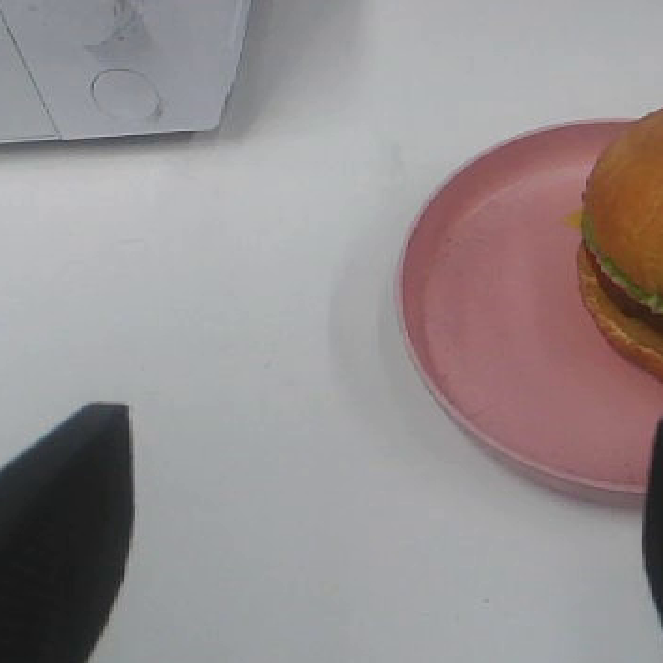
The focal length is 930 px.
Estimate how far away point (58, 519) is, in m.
0.092
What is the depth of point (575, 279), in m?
0.446
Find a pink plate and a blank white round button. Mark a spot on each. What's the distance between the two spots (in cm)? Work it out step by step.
Pink plate: at (504, 345), depth ≈ 42.5 cm
Blank white round button: at (126, 96), depth ≈ 51.5 cm
Offset in the image plane ≈ 23.4 cm
Depth offset = 51.5 − 42.5 = 9.0 cm
Distance = √(offset in the image plane² + depth offset²) = √(23.4² + 9.0²) = 25.1 cm
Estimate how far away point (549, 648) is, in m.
0.338
